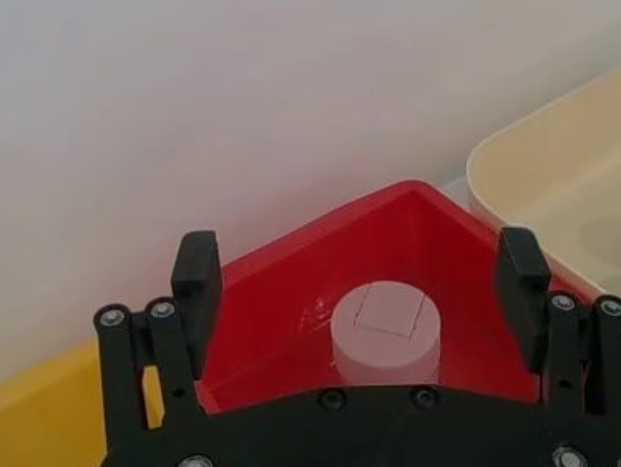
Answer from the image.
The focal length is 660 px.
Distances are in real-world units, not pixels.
| the spot at pixel <381, 373> to the spot at pixel <291, 296> straight line | 4.2 in. |
| the spot at pixel <291, 296> vs the spot at pixel <490, 40> closest | The spot at pixel <291, 296>. |
| the spot at pixel <258, 421> camera depth | 4.6 in. |
| the spot at pixel <326, 349>/the spot at pixel <381, 373> closer to camera | The spot at pixel <381, 373>. |
